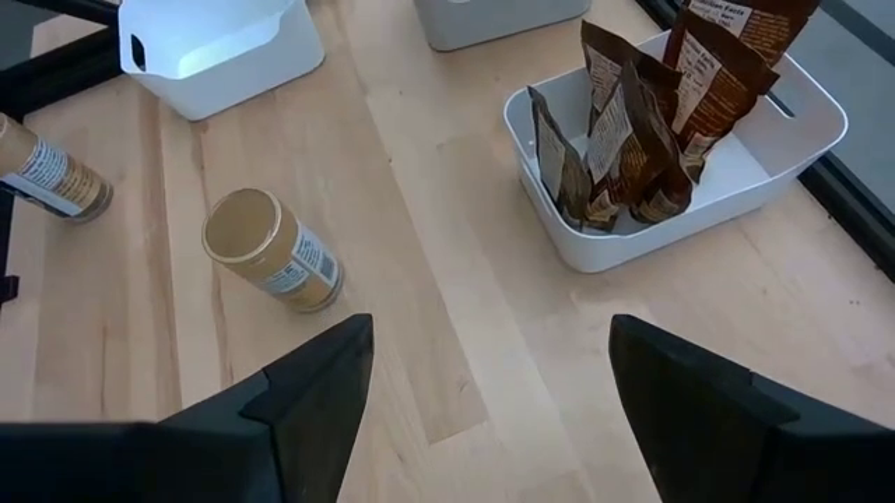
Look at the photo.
Figure out whether the white tray @ <775, 144> lies left or right of the hand. Answer: Right
What's the depth of the white tray @ <775, 144> in this frame? Answer: Roughly 13.4 inches
Would the hand remain short of the tan jar @ <259, 242> following a 20 inches forward move along its axis? (yes/no) Answer: No
From the end effector's own viewpoint, up or down to point at the white tray @ <775, 144>? Answer: Up
